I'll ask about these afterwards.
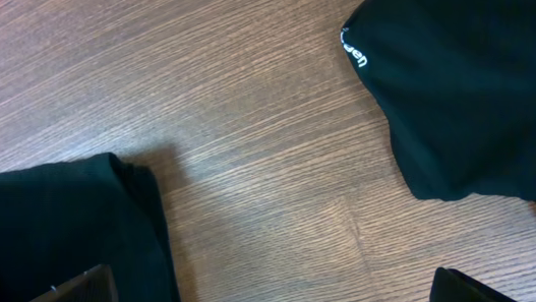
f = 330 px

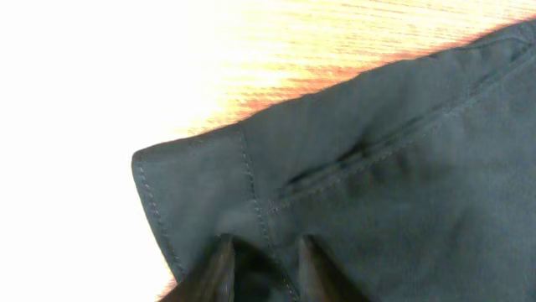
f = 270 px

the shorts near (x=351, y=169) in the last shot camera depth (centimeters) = 10.9
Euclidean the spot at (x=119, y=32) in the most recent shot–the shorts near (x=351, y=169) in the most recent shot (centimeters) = 10.4
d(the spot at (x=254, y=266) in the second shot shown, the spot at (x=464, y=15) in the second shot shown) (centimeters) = 15.3
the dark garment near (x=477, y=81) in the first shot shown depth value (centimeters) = 19.1
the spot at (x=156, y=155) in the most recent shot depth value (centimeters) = 9.8
